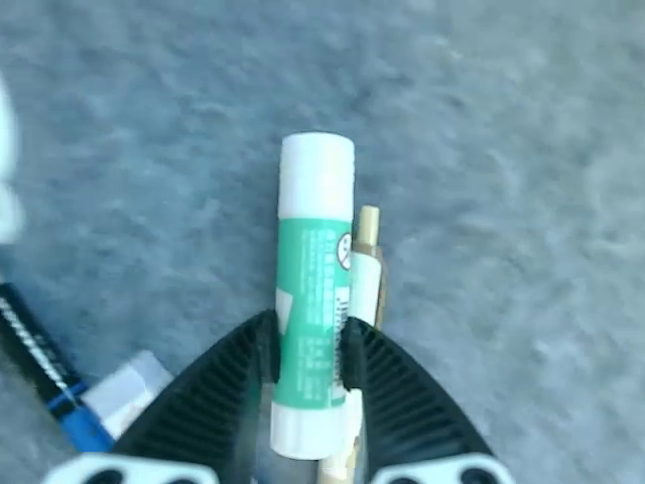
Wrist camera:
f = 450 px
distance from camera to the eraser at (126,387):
122 mm.
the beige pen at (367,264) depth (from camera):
134 mm.
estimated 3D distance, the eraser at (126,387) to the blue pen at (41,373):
25 mm.
